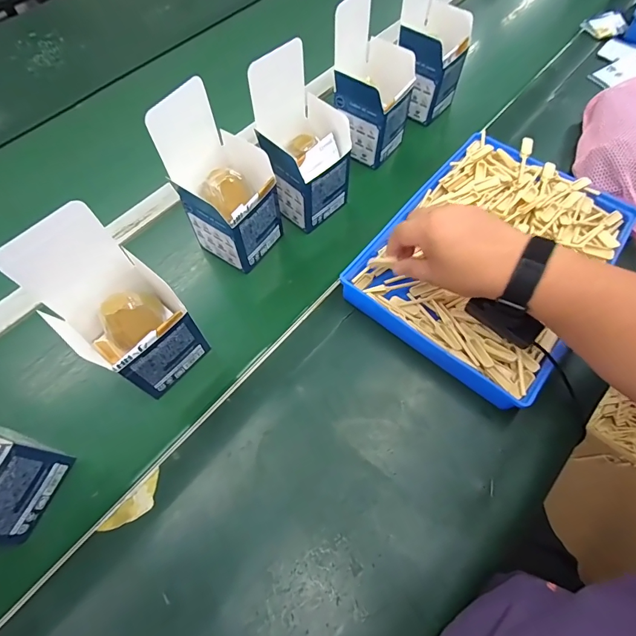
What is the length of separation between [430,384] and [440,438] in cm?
5.6

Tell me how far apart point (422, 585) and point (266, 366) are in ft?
0.82

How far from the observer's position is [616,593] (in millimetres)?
228

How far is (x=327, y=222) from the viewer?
51.9 centimetres

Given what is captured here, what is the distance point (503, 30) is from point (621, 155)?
938 millimetres

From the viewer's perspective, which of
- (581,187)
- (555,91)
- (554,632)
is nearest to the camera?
(554,632)

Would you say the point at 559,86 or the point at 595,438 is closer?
the point at 595,438

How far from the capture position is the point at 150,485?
0.37m

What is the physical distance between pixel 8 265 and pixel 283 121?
1.061ft

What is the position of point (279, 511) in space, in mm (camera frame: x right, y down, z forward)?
(-37, 188, 367)

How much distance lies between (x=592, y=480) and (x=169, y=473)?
0.57 m

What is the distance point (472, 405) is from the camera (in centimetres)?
40.5

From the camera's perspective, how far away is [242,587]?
0.34 meters

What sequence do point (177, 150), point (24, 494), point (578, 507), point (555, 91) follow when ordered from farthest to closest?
point (555, 91) > point (578, 507) > point (177, 150) > point (24, 494)

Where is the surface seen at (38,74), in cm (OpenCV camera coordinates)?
(-48.7, -42.5, 66.3)

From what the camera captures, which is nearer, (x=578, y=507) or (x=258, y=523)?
(x=258, y=523)

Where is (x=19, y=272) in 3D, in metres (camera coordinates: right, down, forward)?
(-0.236, -0.036, 0.300)

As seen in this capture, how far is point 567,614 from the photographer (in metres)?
0.23

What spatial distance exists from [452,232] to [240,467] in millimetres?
307

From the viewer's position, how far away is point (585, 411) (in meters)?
0.39

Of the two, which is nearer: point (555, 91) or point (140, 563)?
point (140, 563)

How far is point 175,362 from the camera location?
39.5 centimetres

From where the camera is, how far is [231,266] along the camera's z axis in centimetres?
48.8
